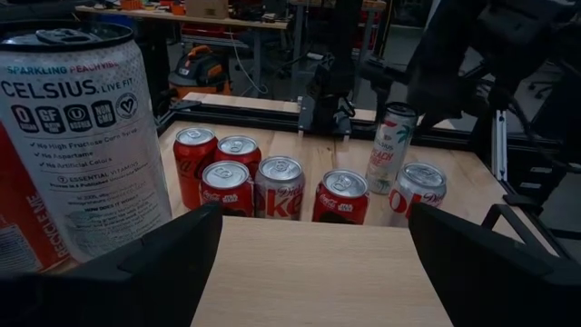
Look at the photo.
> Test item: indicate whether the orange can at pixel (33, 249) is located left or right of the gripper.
left
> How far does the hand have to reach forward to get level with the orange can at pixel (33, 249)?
5.5 centimeters
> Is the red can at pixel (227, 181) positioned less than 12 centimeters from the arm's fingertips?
no
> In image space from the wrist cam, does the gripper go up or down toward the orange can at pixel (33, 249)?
down
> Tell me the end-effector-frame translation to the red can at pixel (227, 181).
left: 8.6 centimeters; down: 7.6 centimeters; forward: 21.4 centimeters
